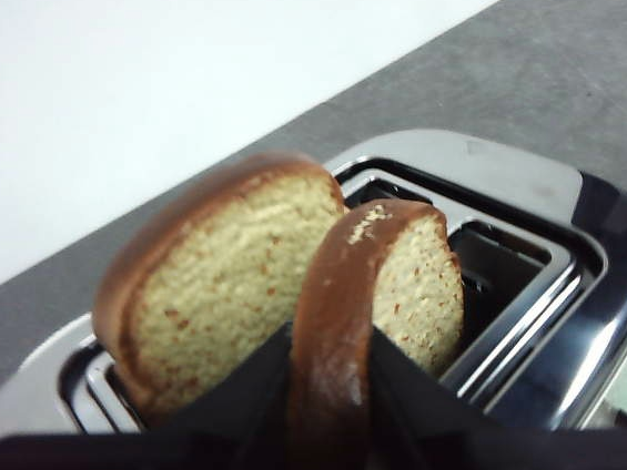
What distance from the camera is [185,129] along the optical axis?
61.0 cm

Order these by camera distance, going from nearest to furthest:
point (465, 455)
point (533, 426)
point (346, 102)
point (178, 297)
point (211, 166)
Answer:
point (465, 455)
point (533, 426)
point (178, 297)
point (211, 166)
point (346, 102)

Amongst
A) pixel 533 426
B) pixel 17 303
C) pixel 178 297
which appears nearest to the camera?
pixel 533 426

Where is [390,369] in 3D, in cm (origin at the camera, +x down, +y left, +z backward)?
(2.7, -1.5, -10.0)

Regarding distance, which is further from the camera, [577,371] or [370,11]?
[370,11]

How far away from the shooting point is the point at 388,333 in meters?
0.15

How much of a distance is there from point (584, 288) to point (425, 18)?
71.7cm

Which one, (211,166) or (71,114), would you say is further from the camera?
(211,166)

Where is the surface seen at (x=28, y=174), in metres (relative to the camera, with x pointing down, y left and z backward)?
(-0.062, 0.290, -0.523)

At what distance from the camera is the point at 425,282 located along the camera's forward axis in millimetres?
165

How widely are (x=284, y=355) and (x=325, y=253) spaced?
26 millimetres

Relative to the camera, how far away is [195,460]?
0.07 m

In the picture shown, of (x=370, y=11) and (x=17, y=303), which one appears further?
(x=370, y=11)

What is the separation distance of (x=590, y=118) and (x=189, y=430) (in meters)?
0.61

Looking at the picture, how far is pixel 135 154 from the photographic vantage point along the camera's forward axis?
585 millimetres

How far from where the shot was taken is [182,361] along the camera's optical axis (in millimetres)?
180

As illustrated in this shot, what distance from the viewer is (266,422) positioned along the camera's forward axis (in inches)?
3.59

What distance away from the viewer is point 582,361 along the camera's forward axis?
15.3 centimetres

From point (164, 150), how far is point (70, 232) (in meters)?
0.14

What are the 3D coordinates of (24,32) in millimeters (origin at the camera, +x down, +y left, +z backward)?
(-188, 267, -476)

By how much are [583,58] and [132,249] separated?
0.69 m

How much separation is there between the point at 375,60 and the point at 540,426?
27.25 inches

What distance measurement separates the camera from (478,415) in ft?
0.27
